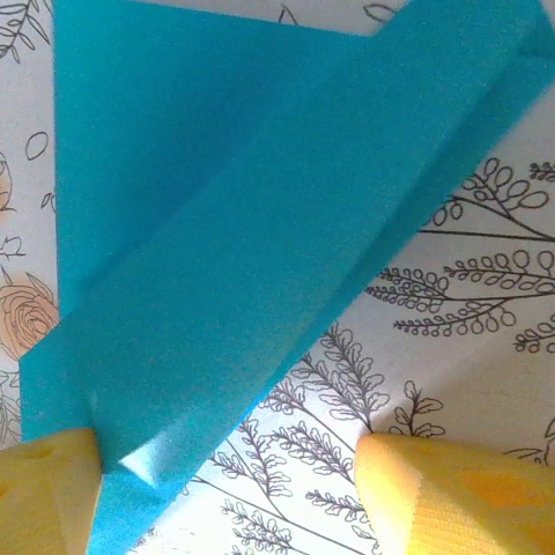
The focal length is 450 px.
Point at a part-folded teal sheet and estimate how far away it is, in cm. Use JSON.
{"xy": [249, 164], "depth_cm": 7.7}
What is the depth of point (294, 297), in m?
0.080
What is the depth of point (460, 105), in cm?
6.3
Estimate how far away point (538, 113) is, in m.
0.061
